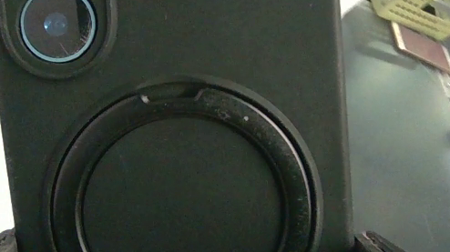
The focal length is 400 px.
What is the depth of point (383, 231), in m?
0.499
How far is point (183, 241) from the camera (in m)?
0.082
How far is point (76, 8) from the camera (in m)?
0.079
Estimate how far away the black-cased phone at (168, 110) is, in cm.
8.4
